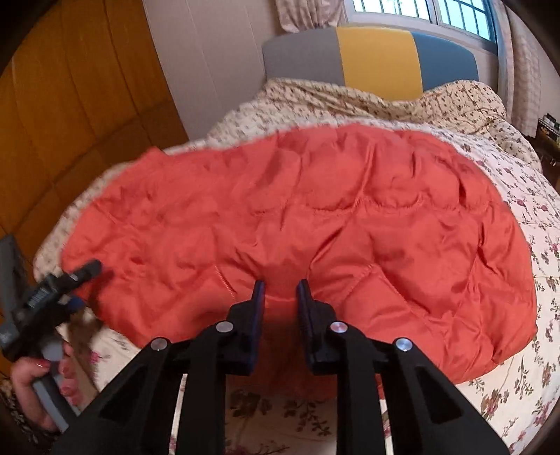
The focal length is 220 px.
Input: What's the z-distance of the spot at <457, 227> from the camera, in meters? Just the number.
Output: 0.108
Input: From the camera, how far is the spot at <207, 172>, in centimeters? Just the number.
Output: 20.2
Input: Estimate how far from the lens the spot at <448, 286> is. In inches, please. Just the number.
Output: 3.8
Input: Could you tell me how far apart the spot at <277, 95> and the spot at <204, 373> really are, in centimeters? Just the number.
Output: 109.5
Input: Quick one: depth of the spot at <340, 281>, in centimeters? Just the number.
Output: 11.5
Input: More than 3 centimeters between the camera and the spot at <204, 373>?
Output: yep
